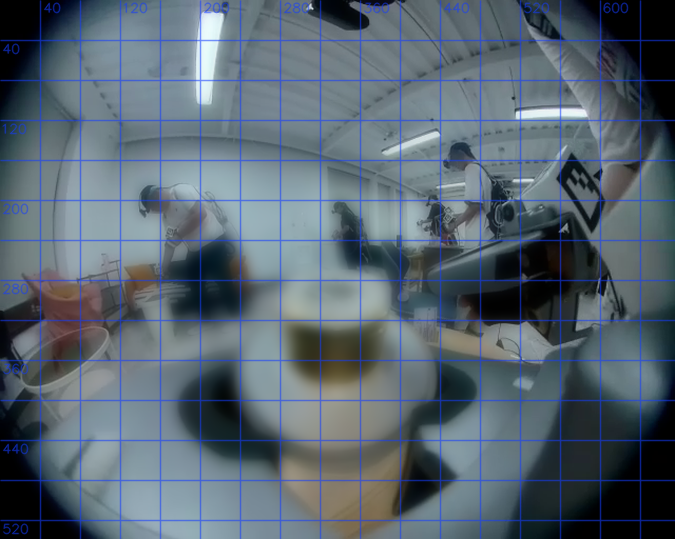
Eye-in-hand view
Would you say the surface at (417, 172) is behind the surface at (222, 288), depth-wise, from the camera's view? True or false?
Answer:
true
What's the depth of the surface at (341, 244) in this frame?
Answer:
3.22 metres
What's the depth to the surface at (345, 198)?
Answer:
3.85 metres
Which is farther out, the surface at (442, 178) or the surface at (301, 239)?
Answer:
the surface at (442, 178)
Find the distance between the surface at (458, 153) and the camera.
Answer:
0.94 metres
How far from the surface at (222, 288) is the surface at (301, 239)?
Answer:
1.56 metres
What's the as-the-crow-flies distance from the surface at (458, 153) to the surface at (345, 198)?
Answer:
3.12 metres
